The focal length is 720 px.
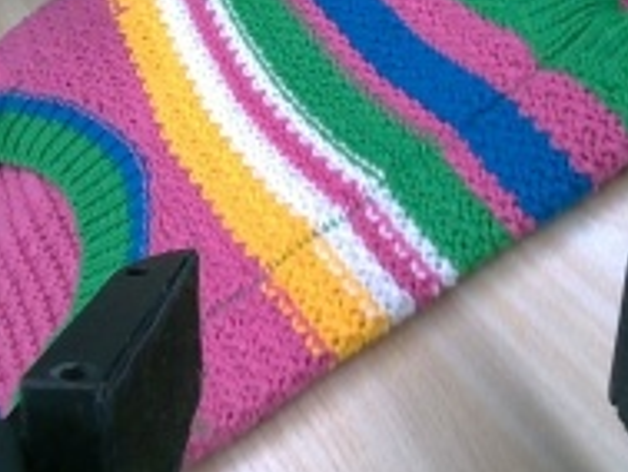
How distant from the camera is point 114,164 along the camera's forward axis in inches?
7.89

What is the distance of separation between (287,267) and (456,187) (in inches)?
1.62

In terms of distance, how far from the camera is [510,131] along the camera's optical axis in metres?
0.158

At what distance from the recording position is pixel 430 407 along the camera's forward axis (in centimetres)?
14.7

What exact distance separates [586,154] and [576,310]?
0.106 ft

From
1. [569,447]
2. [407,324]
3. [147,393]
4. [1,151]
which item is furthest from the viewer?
[1,151]

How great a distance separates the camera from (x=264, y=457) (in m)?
0.154

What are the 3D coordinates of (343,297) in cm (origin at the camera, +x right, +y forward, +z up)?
(0.7, 15.3, -1.3)

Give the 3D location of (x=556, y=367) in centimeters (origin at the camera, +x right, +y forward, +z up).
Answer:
(4.8, 14.1, -2.6)

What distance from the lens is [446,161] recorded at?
0.525 feet

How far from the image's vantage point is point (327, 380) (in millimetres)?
157

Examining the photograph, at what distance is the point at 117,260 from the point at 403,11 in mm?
97

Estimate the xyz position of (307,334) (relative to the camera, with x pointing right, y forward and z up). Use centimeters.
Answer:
(-0.1, 15.3, -2.1)

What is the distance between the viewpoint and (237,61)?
20.0cm

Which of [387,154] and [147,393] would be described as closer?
[147,393]

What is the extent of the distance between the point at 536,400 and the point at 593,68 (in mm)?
73

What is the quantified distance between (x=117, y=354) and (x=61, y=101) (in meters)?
0.164

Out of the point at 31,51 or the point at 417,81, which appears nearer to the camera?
the point at 417,81

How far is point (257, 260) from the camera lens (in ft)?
0.545

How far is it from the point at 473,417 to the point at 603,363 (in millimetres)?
27

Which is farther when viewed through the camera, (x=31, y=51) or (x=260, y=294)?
(x=31, y=51)

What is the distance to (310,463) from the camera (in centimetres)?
15.0

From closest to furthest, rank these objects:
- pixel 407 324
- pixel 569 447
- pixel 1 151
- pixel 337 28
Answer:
pixel 569 447 < pixel 407 324 < pixel 337 28 < pixel 1 151
